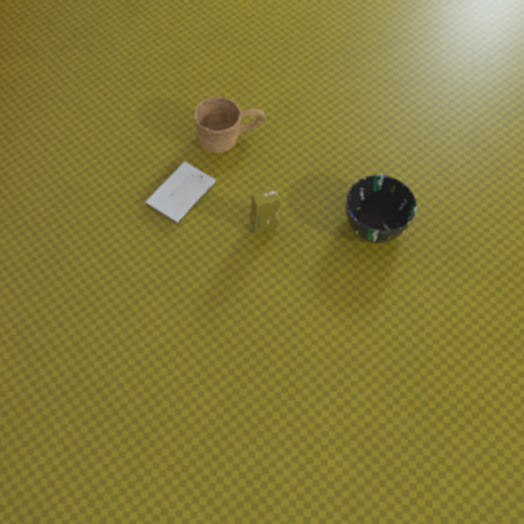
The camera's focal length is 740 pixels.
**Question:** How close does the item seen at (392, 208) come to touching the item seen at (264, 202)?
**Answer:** 9.9 cm

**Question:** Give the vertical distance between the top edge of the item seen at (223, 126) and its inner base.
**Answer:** 5.1 cm

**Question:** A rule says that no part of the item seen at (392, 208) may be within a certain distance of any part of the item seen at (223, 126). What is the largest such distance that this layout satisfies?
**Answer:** 19.6 cm

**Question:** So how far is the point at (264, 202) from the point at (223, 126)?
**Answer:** 22.0 cm

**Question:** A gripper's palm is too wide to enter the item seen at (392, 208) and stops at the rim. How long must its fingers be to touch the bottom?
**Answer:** 5.1 cm

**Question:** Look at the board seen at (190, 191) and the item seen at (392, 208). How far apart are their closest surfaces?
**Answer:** 20.6 cm

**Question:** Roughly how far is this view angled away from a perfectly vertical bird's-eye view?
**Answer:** 31°

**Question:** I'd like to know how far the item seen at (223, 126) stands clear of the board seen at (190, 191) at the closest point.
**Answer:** 4.4 cm

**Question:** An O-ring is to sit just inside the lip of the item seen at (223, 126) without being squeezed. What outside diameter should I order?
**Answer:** 7.0 cm

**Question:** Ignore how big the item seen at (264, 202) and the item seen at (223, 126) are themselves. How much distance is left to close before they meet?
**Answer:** 13.7 cm

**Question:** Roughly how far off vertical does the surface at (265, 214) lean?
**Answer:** 0°

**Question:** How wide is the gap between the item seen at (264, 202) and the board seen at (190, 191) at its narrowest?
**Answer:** 8.5 cm

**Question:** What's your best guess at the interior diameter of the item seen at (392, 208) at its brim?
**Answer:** 9.8 cm

